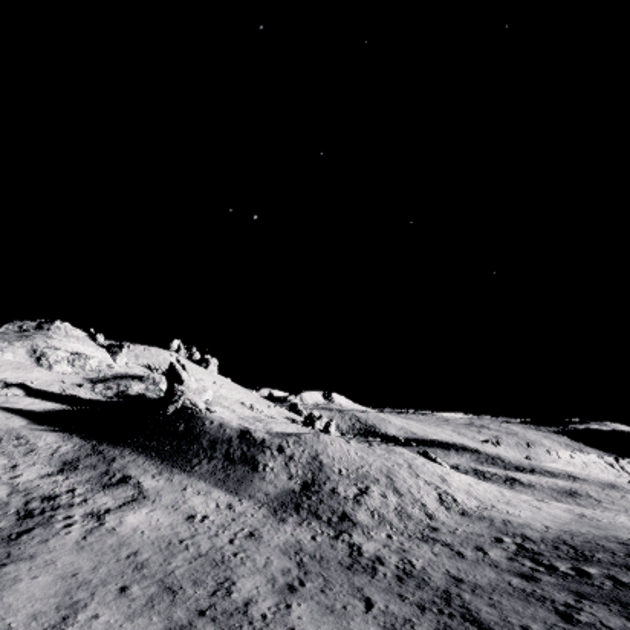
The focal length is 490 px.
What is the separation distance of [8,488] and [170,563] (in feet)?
33.3

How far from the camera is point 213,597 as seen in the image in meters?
11.7

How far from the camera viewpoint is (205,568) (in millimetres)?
13510

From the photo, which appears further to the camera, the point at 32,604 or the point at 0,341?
the point at 0,341

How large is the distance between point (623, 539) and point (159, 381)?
1505 inches

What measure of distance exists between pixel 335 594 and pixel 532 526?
509 inches

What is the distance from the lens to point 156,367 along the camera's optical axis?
2457 inches

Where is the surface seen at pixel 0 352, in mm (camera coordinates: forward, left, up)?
(44166, 29186, -3683)

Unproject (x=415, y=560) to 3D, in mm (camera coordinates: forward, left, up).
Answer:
(15820, -3177, -7959)

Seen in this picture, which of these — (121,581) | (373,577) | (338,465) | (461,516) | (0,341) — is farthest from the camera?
(0,341)

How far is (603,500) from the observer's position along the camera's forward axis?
73.9m

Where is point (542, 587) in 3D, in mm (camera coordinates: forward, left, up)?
(13819, -6271, -7648)

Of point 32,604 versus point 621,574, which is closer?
point 32,604

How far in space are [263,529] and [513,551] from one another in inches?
350

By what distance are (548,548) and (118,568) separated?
14.7 metres

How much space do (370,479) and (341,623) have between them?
49.6 feet

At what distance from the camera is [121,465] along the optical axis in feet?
78.8

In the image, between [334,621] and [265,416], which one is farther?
[265,416]

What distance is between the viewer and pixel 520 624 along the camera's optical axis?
11.3 meters

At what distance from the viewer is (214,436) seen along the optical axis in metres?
28.4

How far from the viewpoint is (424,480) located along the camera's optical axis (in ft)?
90.3

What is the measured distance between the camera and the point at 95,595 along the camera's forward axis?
11163mm

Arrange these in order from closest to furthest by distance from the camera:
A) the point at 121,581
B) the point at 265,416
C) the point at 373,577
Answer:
1. the point at 121,581
2. the point at 373,577
3. the point at 265,416
